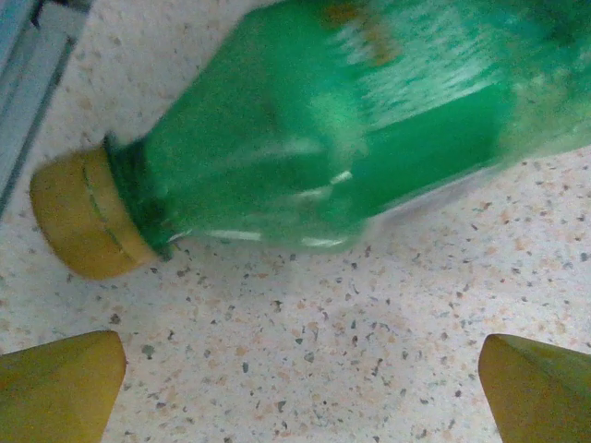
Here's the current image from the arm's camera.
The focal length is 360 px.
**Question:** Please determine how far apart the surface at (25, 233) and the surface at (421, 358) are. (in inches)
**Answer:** I'd say 5.3 inches.

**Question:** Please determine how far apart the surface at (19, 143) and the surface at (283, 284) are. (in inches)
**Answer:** I'd say 3.9 inches.

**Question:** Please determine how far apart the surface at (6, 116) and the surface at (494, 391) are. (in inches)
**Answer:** I'd say 6.7 inches.

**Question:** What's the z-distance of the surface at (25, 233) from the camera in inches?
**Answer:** The surface at (25, 233) sits about 4.4 inches away.

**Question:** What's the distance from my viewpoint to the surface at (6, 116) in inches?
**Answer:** About 4.8 inches from the camera.

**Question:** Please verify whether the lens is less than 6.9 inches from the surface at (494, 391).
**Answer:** Yes

